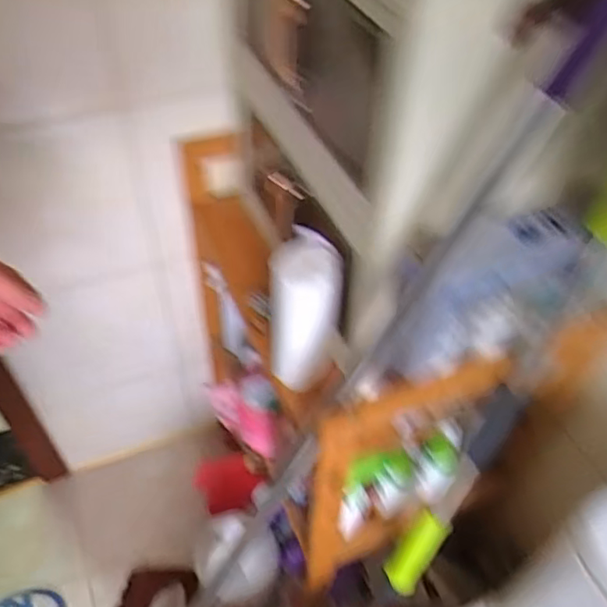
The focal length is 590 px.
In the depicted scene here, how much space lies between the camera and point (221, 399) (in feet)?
4.402

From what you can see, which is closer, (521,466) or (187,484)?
(521,466)

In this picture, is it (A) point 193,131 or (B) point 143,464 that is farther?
(B) point 143,464

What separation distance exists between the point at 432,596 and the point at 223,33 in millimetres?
1030

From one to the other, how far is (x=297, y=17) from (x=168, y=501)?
1115 millimetres

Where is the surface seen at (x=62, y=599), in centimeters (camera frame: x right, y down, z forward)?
(-48.5, 59.4, 117.9)

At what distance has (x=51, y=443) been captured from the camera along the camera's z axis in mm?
1305

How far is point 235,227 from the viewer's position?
3.289 ft

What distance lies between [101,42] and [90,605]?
1.072 meters

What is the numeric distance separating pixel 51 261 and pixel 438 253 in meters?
0.735

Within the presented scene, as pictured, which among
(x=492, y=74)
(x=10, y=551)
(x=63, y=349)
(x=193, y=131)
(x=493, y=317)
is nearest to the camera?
(x=492, y=74)

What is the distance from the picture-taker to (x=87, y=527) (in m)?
1.324

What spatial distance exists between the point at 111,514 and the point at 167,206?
2.501 feet

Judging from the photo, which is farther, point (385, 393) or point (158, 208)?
point (158, 208)

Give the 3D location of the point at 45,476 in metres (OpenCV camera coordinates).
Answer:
(-0.588, 0.394, 1.341)

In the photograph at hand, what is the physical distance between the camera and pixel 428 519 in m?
0.746

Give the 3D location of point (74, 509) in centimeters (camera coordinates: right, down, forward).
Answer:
(-51.9, 46.8, 133.2)

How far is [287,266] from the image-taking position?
62.2 centimetres

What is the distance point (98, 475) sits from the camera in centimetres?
135.4

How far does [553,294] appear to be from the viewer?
566 millimetres

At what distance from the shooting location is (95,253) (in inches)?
39.46

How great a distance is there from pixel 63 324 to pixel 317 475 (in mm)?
669

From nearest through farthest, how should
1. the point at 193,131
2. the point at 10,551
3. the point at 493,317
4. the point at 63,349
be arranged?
the point at 493,317 → the point at 193,131 → the point at 63,349 → the point at 10,551
